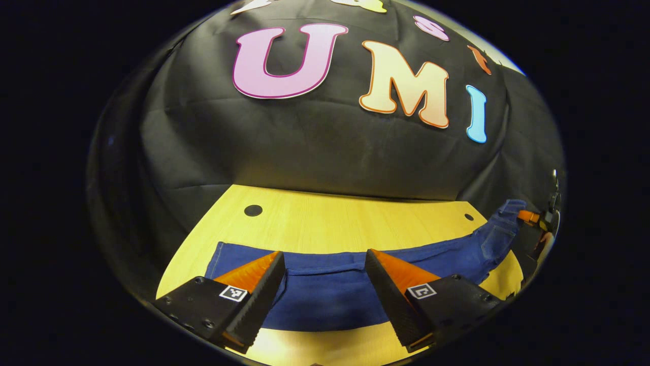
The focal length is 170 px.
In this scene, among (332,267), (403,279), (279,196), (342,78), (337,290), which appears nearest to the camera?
(403,279)

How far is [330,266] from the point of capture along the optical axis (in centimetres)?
26.5

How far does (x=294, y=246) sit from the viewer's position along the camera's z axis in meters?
0.317

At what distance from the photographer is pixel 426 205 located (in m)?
0.539

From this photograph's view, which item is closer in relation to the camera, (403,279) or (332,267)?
(403,279)

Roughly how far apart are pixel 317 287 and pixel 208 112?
55.5 centimetres

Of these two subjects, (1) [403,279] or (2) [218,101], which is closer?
(1) [403,279]

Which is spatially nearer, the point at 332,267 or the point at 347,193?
the point at 332,267

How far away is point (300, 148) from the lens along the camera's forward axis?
439 millimetres

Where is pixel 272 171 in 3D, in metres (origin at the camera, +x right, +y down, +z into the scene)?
(-0.161, -0.053, 0.482)

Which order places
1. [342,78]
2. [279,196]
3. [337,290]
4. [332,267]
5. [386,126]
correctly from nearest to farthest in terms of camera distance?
1. [337,290]
2. [332,267]
3. [342,78]
4. [386,126]
5. [279,196]

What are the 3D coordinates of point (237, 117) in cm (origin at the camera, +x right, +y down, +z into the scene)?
(-23.9, -21.7, 36.6)

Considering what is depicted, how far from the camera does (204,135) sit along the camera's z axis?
382mm

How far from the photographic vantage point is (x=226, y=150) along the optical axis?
425 mm

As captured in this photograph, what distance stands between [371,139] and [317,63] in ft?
0.929

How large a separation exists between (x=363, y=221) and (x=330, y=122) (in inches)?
12.34

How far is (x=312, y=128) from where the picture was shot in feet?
1.332

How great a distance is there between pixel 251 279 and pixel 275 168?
42.4 cm

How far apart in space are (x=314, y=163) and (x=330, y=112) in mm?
173

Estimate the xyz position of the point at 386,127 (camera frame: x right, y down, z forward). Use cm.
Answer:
(17.6, -18.7, 40.8)

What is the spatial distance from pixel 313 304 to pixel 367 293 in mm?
94

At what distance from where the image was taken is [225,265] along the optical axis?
22.6 centimetres

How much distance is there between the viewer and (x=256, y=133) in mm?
402
